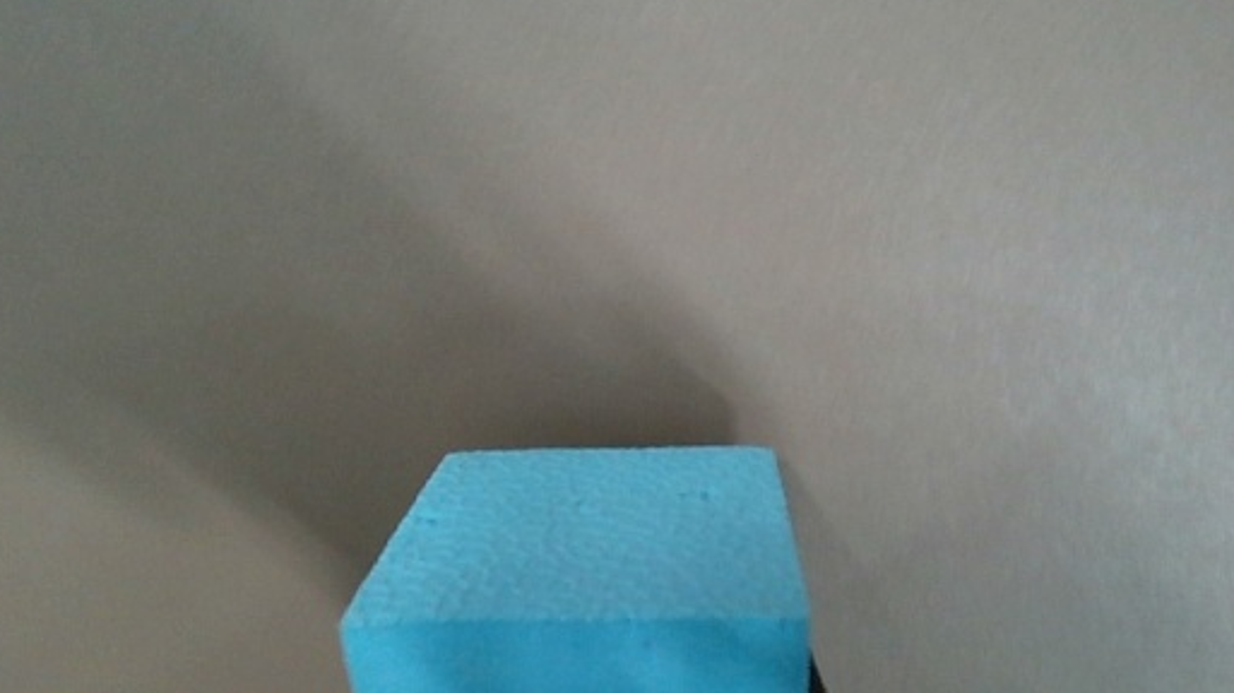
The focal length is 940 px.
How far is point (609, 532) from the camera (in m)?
0.134
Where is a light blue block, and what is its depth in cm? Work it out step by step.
Location: (573, 631)
Opposite edges: (354, 686), (807, 686)
Apparent size = 807 − 354 = 453 px
Real size ≈ 5.7 cm
Distance from the camera = focal length × real size / apparent size = 940 × 5.7 / 453 = 11.8 cm
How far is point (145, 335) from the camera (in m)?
0.180
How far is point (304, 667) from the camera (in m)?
0.198
